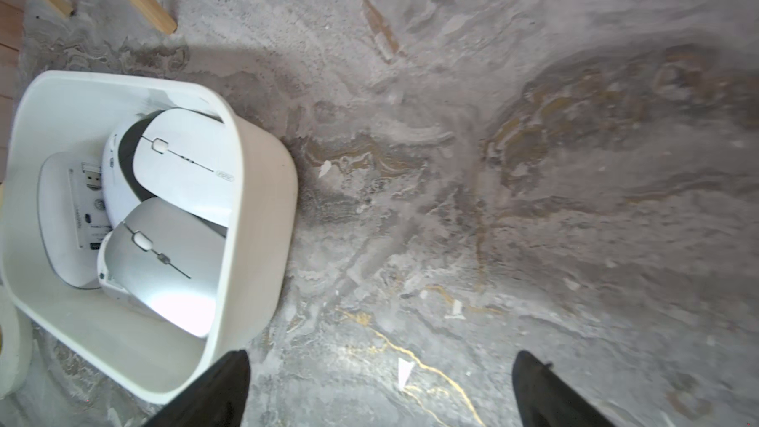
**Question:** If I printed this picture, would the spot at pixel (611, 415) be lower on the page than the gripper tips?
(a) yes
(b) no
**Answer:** (a) yes

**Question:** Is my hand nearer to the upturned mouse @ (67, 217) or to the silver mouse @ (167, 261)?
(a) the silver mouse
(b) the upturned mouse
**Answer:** (a) the silver mouse

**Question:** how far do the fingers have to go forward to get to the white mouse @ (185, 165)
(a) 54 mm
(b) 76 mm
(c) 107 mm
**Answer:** (c) 107 mm

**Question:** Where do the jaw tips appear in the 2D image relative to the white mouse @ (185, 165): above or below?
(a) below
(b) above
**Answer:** (a) below

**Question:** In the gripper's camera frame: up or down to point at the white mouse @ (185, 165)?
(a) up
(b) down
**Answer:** (a) up

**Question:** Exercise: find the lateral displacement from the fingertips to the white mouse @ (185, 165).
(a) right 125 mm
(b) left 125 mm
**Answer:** (b) left 125 mm

